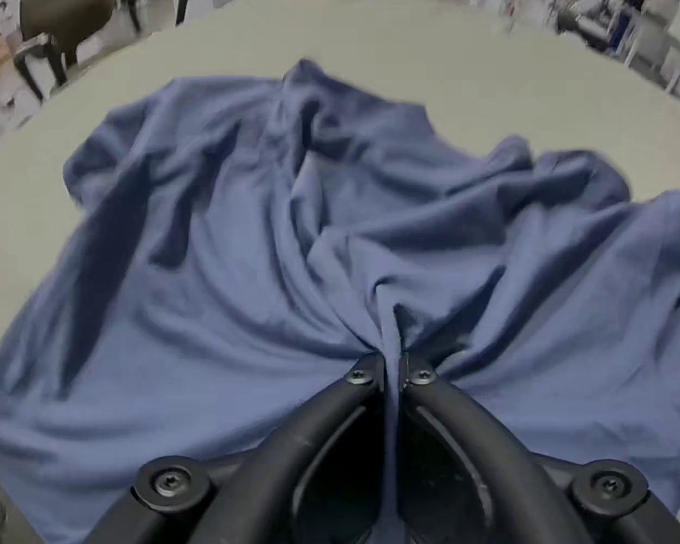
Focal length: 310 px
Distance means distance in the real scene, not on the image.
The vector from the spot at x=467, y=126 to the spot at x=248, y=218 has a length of eight inches.
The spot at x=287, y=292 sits six inches from the camera.
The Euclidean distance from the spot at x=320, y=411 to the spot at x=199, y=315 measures four inches.
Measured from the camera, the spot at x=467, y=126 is nine inches away.
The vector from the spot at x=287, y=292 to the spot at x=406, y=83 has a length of ten inches.
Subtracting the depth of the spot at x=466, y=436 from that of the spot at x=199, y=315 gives four inches.
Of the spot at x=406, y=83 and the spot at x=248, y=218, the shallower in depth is the spot at x=248, y=218.
